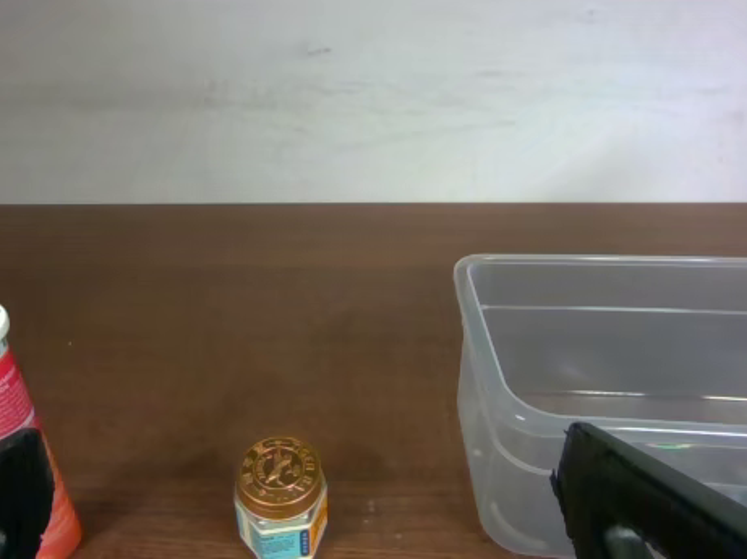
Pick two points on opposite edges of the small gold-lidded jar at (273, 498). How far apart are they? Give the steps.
True size ≈ 4.2 cm
Endpoints: (235, 498), (326, 498)
Apparent size = 326 - 235 = 91 px
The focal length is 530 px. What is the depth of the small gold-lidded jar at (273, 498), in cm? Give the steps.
Distance from the camera = focal length · true size / apparent size = 530 · 4.2 / 91 = 24.5 cm
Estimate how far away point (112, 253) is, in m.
0.552
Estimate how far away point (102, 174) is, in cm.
65.6
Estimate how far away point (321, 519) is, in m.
0.252
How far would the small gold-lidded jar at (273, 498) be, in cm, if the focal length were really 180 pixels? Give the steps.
Distance from the camera = focal length · true size / apparent size = 180 · 4.2 / 91 = 8.3 cm
